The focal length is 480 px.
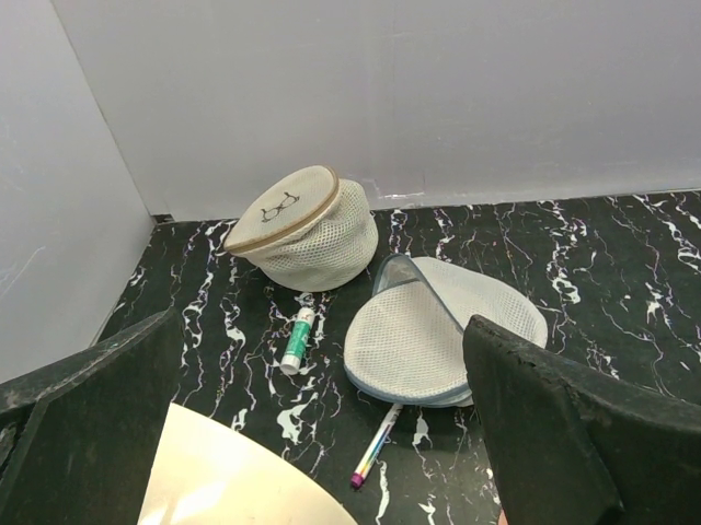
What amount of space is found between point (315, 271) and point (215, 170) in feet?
0.89

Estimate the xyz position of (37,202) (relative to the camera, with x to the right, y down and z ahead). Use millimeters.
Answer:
(-359, -69, 522)

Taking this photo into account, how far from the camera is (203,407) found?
0.48 meters

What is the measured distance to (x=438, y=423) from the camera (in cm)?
44.4

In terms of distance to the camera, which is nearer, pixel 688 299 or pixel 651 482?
pixel 651 482

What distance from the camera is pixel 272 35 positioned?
58.8 cm

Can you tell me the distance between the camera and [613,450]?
0.07 meters

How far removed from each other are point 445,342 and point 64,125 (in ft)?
1.72

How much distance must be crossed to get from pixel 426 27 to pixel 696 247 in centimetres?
42.1

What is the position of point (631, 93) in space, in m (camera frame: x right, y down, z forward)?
(0.358, -0.216, 0.619)

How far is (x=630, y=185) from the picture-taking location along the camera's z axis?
686 millimetres

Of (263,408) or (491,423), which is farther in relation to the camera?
(263,408)

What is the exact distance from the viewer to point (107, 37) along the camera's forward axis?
0.59m

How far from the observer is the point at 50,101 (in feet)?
1.80

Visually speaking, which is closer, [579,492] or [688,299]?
[579,492]

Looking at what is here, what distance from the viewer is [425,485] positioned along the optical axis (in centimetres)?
40.3

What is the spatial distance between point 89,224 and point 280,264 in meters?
0.28

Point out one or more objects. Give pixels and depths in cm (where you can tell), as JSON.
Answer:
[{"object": "green tube", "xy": [298, 339], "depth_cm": 51.1}, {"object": "flat white mesh pouch", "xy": [440, 328]}, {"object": "round beige-topped mesh pouch", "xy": [303, 224]}, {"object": "pen", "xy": [375, 443], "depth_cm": 42.4}]
